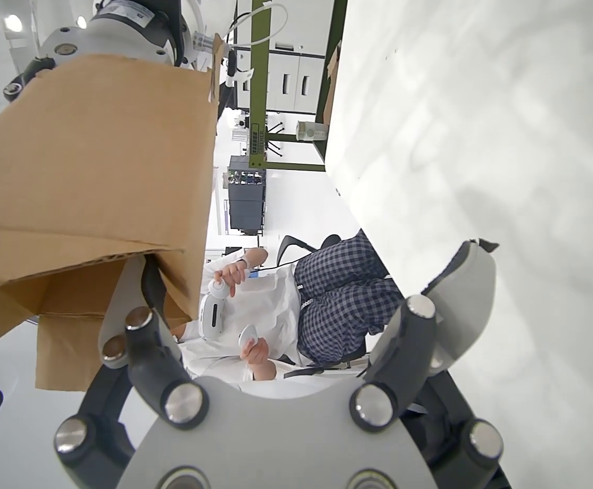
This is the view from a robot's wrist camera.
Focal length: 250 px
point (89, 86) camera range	4 in
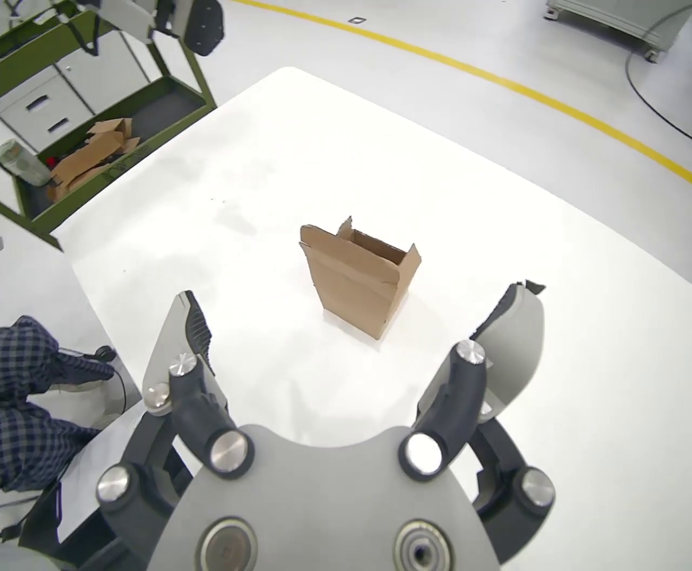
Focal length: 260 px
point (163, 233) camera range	16 in
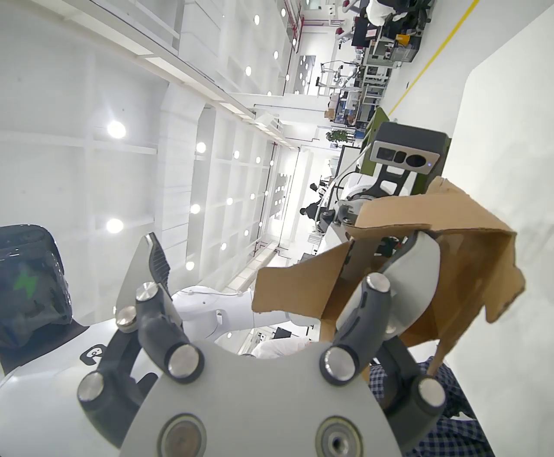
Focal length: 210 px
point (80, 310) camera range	140 in
